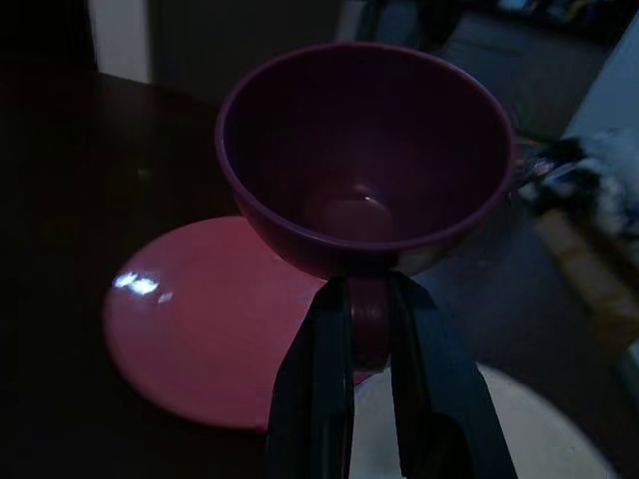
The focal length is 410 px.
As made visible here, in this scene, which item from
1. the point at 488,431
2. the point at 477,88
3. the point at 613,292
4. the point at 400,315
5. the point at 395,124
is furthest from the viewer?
the point at 613,292

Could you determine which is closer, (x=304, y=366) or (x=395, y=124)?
(x=304, y=366)

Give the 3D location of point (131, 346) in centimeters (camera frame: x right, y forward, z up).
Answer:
(-11.9, 25.5, -7.2)

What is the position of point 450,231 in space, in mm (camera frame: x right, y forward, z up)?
(30, 92, 1)

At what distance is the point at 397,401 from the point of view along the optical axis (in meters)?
0.081

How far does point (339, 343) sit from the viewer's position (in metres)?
0.077

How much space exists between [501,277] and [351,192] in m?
0.305

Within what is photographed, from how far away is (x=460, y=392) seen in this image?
0.067 m

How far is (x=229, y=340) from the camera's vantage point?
11.12 inches

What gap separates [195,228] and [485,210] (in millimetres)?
304

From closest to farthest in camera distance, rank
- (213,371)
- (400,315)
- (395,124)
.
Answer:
(400,315)
(395,124)
(213,371)

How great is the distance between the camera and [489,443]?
0.200 feet

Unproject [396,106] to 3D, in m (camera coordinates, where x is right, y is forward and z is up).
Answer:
(0.028, 0.145, 0.046)

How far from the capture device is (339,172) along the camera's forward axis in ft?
0.538

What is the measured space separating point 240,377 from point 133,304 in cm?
9.5

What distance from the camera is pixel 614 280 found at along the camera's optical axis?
1.018 metres

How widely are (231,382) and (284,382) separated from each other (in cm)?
19.6

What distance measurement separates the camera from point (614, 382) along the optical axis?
1.055 ft

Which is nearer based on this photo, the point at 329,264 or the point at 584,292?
the point at 329,264

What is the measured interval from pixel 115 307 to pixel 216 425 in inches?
4.37

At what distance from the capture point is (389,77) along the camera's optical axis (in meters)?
0.138

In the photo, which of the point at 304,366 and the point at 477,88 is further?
the point at 477,88

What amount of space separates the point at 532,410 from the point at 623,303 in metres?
0.950
